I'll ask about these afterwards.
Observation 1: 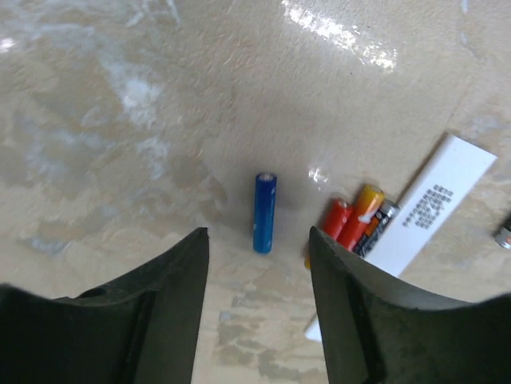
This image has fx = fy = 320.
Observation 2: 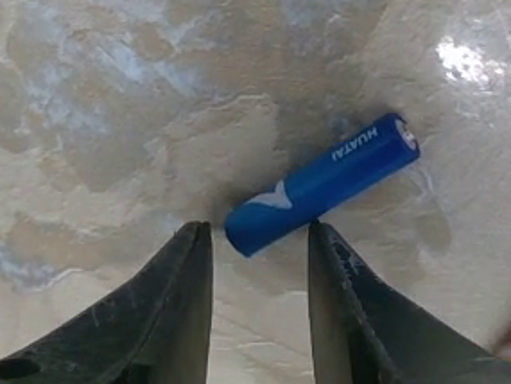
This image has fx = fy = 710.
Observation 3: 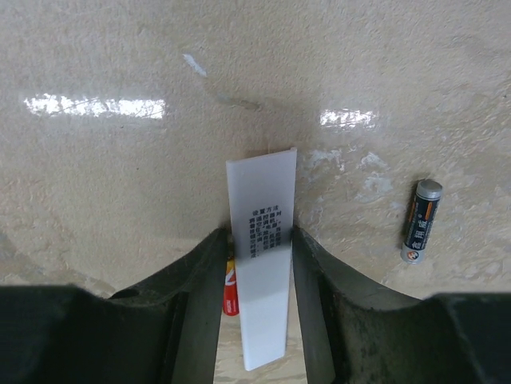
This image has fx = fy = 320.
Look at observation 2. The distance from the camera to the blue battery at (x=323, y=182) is 139 mm.
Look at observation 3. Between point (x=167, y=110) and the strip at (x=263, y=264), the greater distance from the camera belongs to the strip at (x=263, y=264).
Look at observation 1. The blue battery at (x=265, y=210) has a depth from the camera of 156 mm.
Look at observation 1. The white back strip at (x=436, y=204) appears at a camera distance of 162 mm.
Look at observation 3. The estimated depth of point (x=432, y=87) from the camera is 113 mm.
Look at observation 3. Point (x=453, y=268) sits 168 mm from the camera.
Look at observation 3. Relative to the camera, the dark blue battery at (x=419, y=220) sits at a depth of 137 mm.
